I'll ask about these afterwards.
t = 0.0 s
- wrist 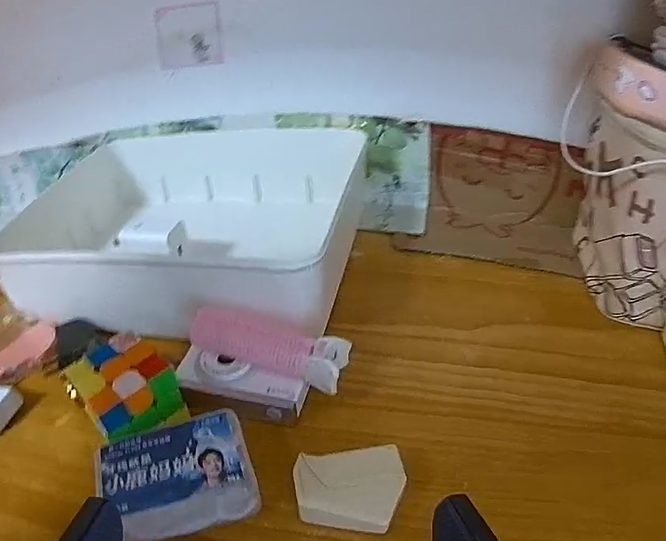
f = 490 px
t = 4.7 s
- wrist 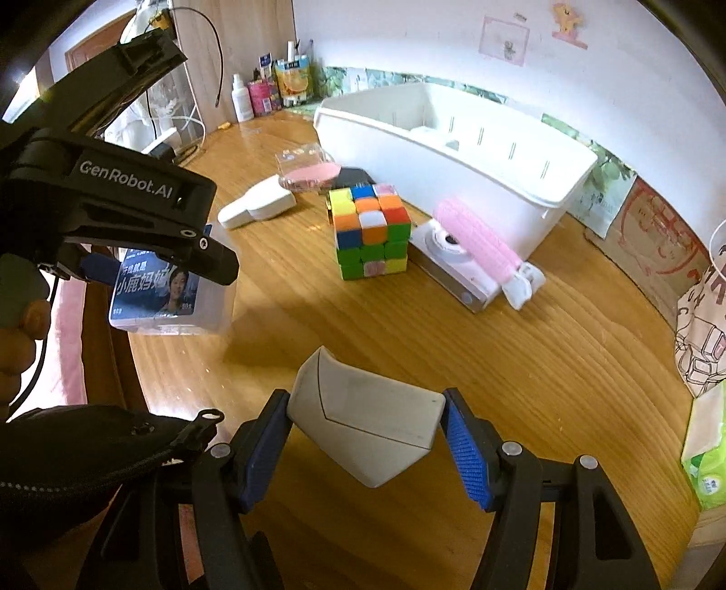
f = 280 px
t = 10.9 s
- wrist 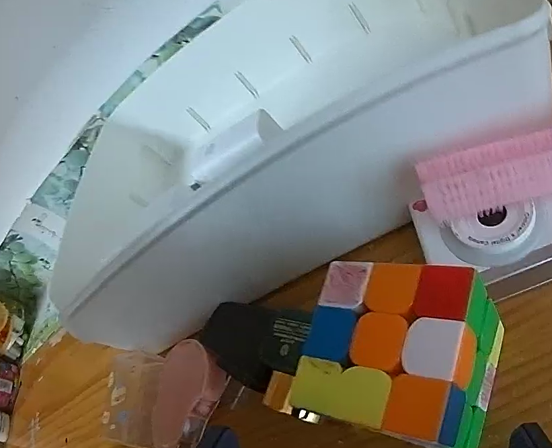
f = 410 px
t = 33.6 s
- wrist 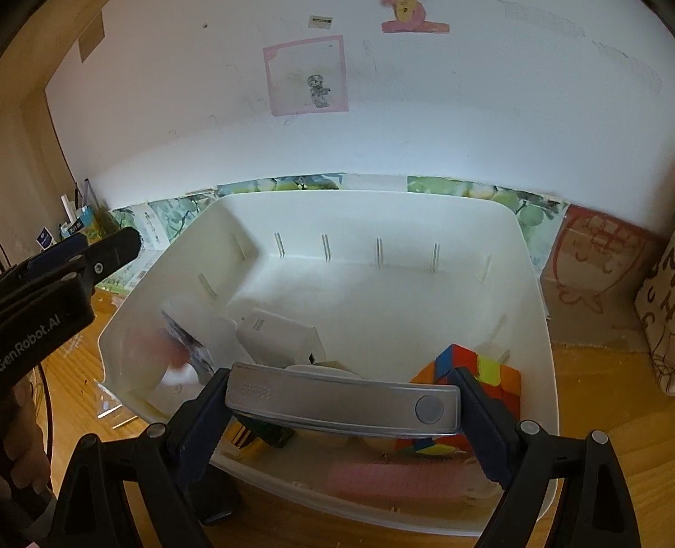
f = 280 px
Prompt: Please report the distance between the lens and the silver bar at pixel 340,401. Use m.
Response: 0.088

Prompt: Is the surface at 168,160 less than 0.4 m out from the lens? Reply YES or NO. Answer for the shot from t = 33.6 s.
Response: YES.

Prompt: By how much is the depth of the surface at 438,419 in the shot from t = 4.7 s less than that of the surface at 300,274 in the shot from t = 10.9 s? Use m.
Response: 0.126

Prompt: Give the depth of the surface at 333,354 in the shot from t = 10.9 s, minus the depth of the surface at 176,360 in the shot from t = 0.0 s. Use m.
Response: -0.224

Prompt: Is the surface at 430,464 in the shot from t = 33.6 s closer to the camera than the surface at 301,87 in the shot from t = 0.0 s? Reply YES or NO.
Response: YES.

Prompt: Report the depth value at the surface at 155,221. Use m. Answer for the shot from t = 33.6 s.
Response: 0.378

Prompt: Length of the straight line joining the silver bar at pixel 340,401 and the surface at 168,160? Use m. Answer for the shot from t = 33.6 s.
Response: 0.353

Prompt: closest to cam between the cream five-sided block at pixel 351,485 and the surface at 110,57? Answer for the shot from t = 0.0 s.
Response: cream five-sided block at pixel 351,485

